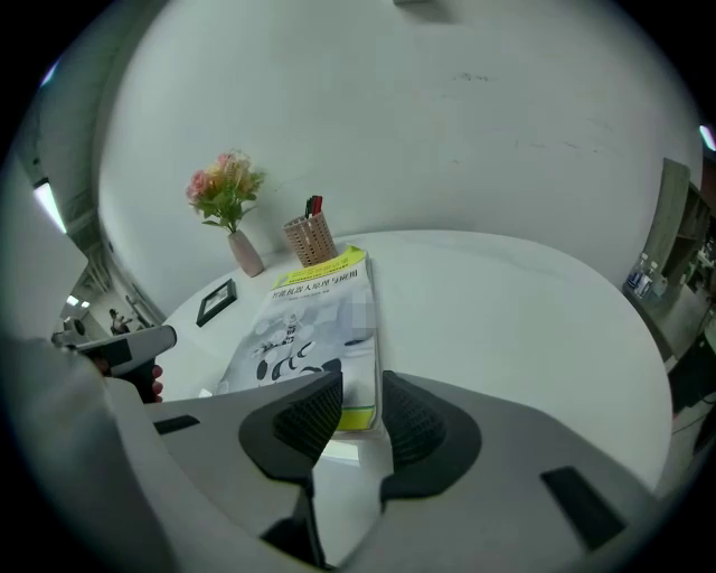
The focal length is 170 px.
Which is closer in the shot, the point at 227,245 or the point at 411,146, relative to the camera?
the point at 411,146

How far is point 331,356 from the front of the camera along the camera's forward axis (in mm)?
146

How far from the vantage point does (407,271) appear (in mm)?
247

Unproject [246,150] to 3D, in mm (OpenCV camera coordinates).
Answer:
(-312, -383, 333)

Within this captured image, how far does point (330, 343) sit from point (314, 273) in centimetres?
16.0

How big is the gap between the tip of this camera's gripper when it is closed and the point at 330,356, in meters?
0.045

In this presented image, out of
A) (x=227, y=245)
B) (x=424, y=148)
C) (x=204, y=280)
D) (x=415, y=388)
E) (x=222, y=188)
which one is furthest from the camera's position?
(x=204, y=280)

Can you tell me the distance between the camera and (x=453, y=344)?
141mm

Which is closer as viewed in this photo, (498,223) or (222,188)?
(222,188)

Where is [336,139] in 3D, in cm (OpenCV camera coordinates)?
(-5.5, -34.2, 30.7)

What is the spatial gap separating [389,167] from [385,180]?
0.032 meters

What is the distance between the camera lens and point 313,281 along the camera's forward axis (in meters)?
0.264

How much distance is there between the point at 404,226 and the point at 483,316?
1.036 feet

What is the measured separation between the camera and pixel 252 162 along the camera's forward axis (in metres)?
0.356

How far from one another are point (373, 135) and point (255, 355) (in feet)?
1.486

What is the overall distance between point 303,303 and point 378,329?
111mm

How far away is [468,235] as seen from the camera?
0.937ft

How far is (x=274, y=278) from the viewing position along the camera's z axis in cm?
37.2

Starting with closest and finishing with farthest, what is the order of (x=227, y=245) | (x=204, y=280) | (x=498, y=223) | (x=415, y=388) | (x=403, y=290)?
(x=415, y=388)
(x=403, y=290)
(x=498, y=223)
(x=227, y=245)
(x=204, y=280)

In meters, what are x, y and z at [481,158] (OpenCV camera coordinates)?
(0.266, -0.289, 0.267)

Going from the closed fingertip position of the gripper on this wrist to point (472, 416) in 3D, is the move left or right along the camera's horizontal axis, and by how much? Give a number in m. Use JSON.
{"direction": "right", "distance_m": 0.051}

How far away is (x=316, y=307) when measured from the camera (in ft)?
0.692

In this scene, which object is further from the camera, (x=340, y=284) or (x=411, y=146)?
(x=411, y=146)

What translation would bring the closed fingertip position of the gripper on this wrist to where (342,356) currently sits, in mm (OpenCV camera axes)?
(-8, 5, 36)

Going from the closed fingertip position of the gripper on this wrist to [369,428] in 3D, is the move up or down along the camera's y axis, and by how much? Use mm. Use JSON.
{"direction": "down", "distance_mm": 33}

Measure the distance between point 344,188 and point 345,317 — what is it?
0.341 m

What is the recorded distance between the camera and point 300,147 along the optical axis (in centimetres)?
32.6
